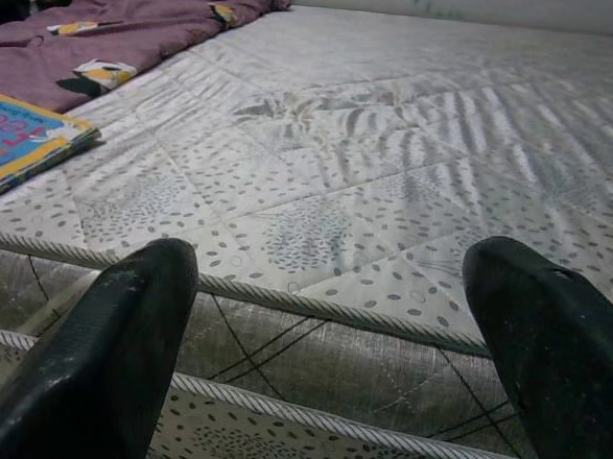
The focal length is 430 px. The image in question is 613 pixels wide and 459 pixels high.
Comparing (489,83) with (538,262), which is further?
(489,83)

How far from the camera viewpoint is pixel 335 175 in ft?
1.40

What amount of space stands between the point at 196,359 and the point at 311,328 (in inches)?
3.28

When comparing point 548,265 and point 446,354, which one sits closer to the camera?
point 548,265

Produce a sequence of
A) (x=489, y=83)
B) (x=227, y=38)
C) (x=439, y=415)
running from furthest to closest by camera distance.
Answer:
(x=227, y=38)
(x=489, y=83)
(x=439, y=415)

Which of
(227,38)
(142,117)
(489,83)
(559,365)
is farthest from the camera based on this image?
(227,38)

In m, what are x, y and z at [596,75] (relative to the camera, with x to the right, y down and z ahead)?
(0.579, -0.308, 0.845)

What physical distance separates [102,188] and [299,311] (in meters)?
0.23

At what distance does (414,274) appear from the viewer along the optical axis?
308 mm

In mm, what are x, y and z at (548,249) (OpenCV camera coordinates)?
(195, 16, 340)

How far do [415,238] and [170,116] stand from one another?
1.208 feet

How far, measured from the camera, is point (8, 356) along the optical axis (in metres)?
0.33

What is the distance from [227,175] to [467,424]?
296 millimetres

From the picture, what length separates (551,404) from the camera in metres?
0.07

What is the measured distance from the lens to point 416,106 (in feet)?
2.02

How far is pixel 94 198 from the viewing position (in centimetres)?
37.6

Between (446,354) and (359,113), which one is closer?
(446,354)

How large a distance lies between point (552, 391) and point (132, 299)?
0.07m

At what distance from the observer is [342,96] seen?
2.104 ft

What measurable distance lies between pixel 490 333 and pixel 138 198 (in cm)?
34.9

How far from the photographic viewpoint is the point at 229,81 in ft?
2.22

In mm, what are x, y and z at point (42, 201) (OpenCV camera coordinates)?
(-232, -24, 371)

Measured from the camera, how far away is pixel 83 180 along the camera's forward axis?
0.40 m
